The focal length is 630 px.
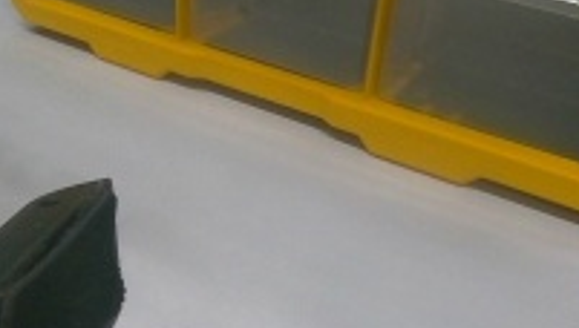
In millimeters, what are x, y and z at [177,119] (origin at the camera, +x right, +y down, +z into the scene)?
(-60, -24, 338)

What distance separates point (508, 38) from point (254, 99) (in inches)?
5.86

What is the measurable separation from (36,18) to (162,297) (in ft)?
0.862

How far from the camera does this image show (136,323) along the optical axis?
0.703ft

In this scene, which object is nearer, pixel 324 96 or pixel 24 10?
pixel 324 96

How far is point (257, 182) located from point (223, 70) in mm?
88

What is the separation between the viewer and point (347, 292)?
23.5 cm

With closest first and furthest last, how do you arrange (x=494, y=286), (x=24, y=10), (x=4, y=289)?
1. (x=4, y=289)
2. (x=494, y=286)
3. (x=24, y=10)

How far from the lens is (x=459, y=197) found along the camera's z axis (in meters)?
0.294

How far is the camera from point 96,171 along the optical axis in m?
0.290

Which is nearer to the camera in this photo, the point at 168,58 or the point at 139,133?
the point at 139,133

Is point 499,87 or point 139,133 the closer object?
point 499,87

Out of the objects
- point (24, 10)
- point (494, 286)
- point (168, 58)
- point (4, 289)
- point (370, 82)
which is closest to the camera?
point (4, 289)

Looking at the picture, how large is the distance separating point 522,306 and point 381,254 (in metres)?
0.057

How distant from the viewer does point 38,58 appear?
1.279 ft

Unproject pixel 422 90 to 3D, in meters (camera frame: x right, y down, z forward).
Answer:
(0.064, -0.035, 0.304)

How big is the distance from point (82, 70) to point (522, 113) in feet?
0.827

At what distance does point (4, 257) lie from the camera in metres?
0.074

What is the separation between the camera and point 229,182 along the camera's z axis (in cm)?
29.1

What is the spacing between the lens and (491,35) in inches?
10.80

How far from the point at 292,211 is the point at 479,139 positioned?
95mm

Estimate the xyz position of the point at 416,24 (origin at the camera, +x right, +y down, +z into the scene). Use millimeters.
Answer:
(59, -64, 291)

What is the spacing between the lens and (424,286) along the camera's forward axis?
9.48 inches
